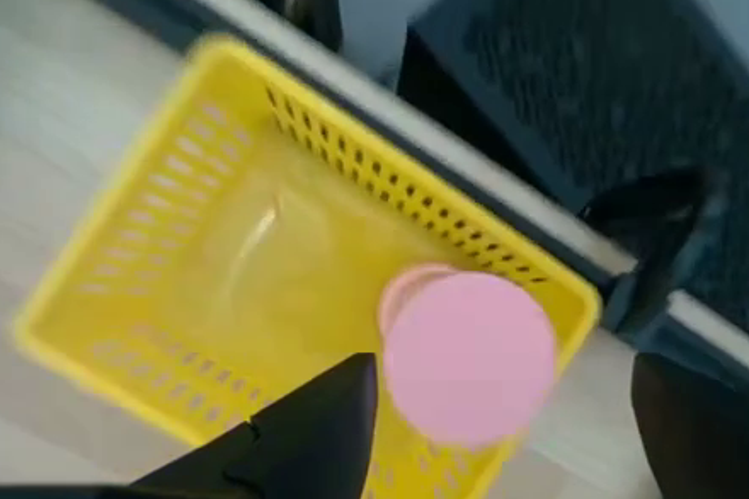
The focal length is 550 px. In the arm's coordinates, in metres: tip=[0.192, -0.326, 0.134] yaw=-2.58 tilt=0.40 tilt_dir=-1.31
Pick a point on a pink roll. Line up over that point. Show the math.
Pink roll: pixel (468, 355)
Where the gripper would land: (480, 360)
Gap right in the image ~ -0.003 m
Gap up in the image ~ 0.002 m
Image right, in the arm's axes = (cos(yaw), sin(yaw)) = (cos(-2.58), sin(-2.58)) = (-0.846, -0.533)
Image up, in the arm's axes = (-sin(yaw), cos(yaw)) = (0.533, -0.846)
Move = gap right * image right + gap up * image up = -0.003 * (-0.846, -0.533) + 0.002 * (0.533, -0.846) = (0.004, 0.000) m
New position = tip + move = (0.192, -0.326) + (0.004, 0.000) = (0.196, -0.326) m
Distance to move = sqrt(0.004**2 + 0.000**2) = 0.004 m
Lined up before the move (within 0.02 m)? 0.004 < 0.02, so yes
